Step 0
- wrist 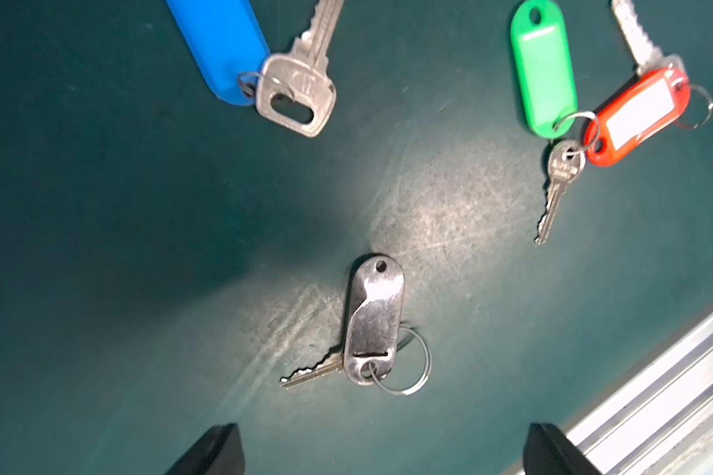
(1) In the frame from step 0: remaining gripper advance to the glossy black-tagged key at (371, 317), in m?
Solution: 0.055 metres
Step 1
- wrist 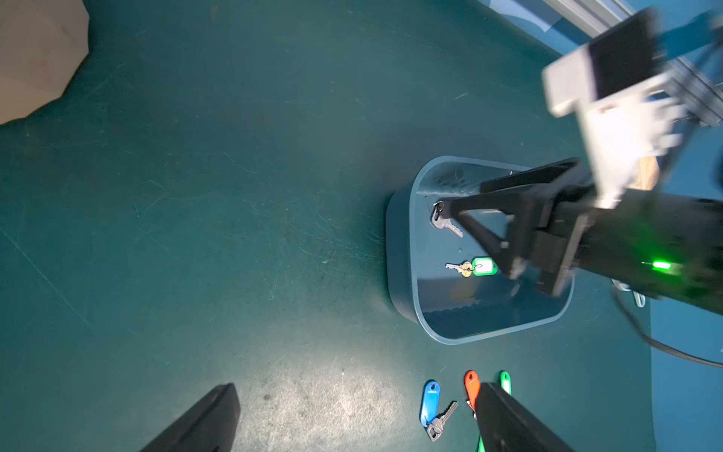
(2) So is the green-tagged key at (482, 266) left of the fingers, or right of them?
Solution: right
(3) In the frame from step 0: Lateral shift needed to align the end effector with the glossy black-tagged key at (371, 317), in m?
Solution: left 0.006 metres
